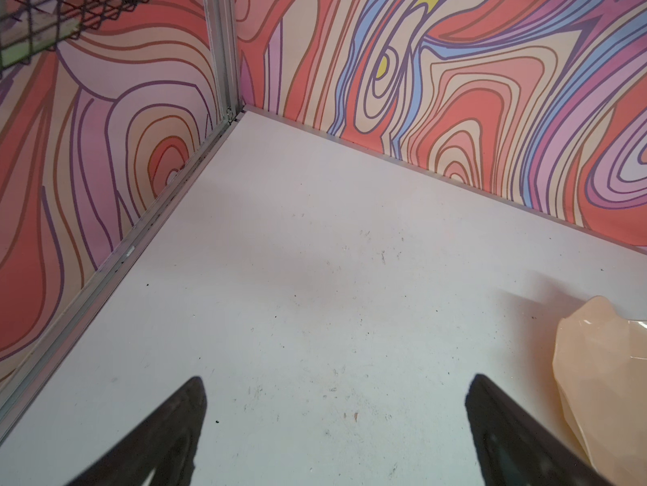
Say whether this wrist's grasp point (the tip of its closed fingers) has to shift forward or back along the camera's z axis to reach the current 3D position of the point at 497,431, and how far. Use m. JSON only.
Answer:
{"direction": "back", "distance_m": 0.018}

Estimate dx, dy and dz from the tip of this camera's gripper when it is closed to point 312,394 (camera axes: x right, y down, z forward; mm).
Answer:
(-14, 107, 209)

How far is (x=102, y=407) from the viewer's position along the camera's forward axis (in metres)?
0.270

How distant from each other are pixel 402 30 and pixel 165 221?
433 millimetres

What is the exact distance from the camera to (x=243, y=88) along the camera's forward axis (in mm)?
539

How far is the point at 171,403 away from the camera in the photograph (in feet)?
0.264

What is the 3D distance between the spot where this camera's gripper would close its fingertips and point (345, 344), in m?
0.251

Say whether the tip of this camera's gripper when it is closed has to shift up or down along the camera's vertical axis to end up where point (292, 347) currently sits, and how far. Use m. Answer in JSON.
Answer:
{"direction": "down", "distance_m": 0.066}

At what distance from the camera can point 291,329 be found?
335mm

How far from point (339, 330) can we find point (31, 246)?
1.108ft

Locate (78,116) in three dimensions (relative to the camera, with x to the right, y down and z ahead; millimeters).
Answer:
(-254, -122, 290)

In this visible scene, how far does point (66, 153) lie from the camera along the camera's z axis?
29.1 cm

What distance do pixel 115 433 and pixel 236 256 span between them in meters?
0.198

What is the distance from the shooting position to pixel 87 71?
284mm

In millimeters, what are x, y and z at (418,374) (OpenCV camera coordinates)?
(118, 151, 332)

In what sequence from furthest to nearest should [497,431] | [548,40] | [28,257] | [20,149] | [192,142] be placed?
[192,142], [548,40], [28,257], [20,149], [497,431]

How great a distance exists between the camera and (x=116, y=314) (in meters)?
0.311

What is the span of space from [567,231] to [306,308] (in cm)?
53.5

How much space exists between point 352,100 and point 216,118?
272mm

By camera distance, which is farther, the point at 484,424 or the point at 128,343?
the point at 128,343

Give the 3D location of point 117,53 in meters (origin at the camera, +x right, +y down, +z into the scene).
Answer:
(-0.228, -0.197, 0.308)

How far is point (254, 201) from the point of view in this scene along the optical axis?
16.57 inches

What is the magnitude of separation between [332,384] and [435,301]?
18.4 cm

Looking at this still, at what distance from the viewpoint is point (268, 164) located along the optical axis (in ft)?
1.524

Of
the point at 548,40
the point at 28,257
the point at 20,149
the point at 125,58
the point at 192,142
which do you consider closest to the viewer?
the point at 20,149

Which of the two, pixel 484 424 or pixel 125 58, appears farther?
pixel 125 58

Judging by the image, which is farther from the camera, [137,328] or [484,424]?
[137,328]
